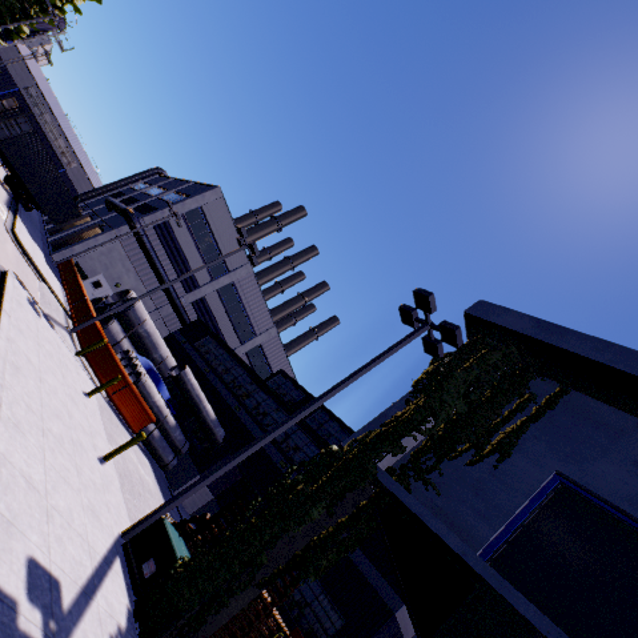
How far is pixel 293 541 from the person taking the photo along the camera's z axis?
8669mm

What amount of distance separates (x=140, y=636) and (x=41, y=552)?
2.76 metres

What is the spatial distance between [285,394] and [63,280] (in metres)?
17.5

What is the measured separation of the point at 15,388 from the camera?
8.68m

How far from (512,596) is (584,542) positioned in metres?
1.90

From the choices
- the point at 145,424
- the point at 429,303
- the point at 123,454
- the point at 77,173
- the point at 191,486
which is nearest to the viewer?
the point at 191,486

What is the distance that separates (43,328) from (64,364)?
142 cm

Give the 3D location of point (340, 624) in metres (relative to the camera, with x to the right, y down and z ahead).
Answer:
(0.80, 11.05, 15.74)

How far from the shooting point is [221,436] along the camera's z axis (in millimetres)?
25361

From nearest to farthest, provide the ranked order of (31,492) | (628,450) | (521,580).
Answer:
1. (31,492)
2. (521,580)
3. (628,450)

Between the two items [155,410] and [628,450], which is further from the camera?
[155,410]

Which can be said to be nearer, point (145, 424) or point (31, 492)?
point (31, 492)

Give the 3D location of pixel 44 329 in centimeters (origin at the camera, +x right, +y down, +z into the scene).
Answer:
(-928, 34, 1474)

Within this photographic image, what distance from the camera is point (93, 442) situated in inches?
483

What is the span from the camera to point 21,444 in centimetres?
742

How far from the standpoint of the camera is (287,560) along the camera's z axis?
873 centimetres

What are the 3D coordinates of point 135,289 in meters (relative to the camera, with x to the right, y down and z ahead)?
(-16.49, -2.69, 38.80)

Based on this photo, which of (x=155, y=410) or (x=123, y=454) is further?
(x=155, y=410)

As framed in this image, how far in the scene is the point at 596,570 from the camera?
22.9ft

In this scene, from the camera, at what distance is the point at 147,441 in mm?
23007

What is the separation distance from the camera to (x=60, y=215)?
37081 mm

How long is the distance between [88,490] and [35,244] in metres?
23.4

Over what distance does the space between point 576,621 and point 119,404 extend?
19299 millimetres
